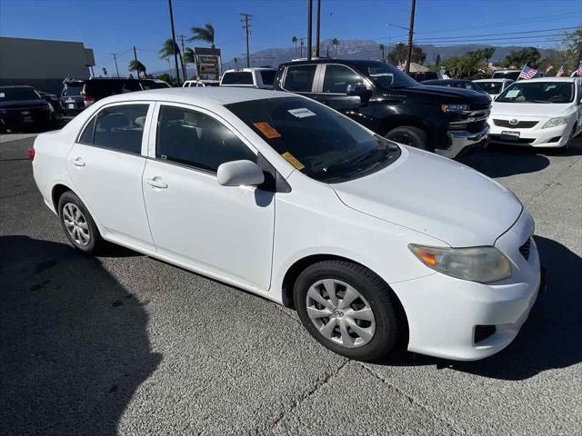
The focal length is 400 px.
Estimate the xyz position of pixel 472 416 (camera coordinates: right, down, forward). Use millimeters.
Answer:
(951, 1041, 2080)

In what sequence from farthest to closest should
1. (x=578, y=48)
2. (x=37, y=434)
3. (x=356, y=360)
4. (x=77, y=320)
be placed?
(x=578, y=48)
(x=77, y=320)
(x=356, y=360)
(x=37, y=434)

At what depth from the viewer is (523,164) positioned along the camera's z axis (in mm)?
7297

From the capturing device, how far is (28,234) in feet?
14.9

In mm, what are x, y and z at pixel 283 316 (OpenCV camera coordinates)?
(-57, 731, 2939)

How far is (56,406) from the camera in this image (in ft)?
7.16

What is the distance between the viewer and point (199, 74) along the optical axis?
34.3 m

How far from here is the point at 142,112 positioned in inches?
126

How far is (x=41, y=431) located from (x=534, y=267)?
2.84 metres

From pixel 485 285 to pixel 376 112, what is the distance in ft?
15.3

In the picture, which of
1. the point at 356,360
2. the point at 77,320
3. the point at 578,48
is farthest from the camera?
the point at 578,48

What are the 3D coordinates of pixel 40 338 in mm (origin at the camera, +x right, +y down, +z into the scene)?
(-1742, 838, 2760)

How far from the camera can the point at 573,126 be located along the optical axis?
8039 mm

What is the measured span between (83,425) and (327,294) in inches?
58.3

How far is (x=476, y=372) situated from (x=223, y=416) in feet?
4.90

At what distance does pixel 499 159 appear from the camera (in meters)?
7.75

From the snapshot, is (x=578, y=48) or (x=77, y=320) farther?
(x=578, y=48)

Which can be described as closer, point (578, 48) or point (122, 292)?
point (122, 292)

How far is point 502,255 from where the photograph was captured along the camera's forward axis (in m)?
2.12

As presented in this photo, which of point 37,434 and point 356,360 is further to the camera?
point 356,360

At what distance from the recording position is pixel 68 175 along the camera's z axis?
3.64 meters

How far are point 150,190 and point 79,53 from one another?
56881mm

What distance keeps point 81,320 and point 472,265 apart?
106 inches
